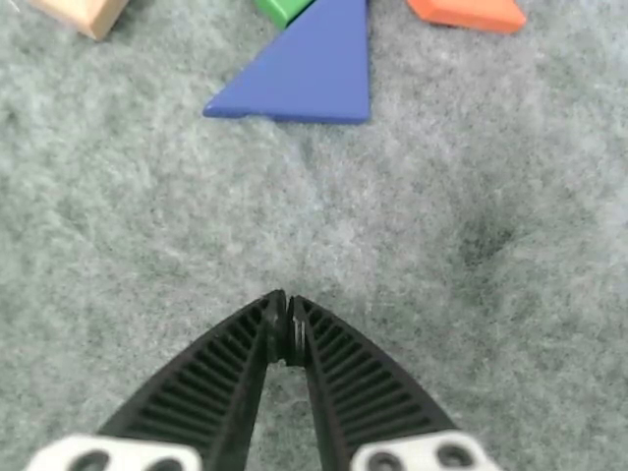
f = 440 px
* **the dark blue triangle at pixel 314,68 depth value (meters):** 0.131
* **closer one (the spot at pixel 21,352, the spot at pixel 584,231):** spot at pixel 21,352
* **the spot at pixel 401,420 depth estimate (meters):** 0.082
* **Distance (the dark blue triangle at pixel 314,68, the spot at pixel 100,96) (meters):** 0.062
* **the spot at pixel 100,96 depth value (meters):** 0.128
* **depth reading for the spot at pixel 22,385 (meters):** 0.121
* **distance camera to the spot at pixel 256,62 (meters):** 0.128
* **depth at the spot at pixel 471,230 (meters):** 0.146
